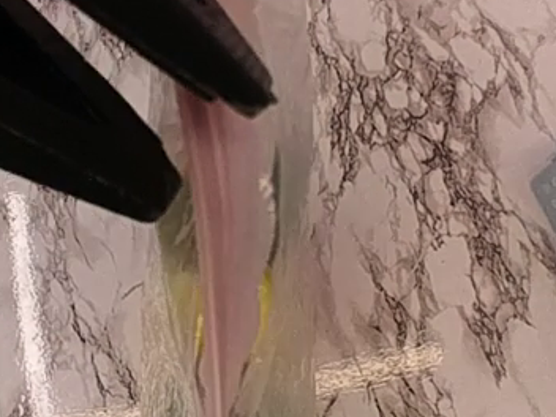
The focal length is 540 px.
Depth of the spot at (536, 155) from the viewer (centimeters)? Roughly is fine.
46 centimeters
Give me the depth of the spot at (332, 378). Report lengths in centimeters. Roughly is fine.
39 centimeters
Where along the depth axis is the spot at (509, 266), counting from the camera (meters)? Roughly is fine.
0.43 meters
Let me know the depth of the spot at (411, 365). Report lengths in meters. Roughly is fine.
0.40 meters
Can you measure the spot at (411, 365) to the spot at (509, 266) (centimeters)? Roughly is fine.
12 centimeters
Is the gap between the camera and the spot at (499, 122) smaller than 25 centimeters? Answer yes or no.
No
